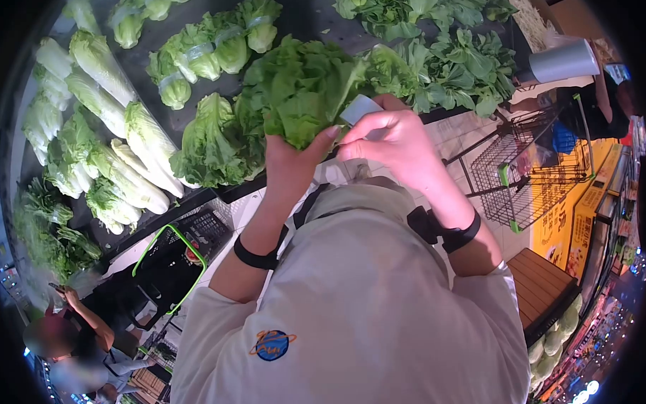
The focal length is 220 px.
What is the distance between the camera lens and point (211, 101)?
1.417 ft

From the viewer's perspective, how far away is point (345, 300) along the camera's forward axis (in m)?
0.23

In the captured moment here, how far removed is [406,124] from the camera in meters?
0.21

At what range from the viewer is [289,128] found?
0.855 feet

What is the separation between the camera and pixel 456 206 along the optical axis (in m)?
0.22

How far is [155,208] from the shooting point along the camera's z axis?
0.63 meters

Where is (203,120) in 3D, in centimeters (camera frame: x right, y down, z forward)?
(-27.3, -18.7, 42.2)

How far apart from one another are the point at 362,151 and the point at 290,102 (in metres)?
0.10

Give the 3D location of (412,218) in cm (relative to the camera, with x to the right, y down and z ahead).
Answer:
(13.5, 2.5, 31.2)

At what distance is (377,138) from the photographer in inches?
9.58

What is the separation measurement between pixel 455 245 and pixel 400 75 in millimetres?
385

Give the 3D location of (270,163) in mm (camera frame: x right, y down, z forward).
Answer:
(-72, -53, 289)

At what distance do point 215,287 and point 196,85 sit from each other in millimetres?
518

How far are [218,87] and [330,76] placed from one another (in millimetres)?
402

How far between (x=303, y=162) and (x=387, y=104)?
0.433 feet

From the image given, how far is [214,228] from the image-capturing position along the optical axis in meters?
1.40

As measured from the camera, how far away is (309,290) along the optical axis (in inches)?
10.44

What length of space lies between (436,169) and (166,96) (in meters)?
0.60
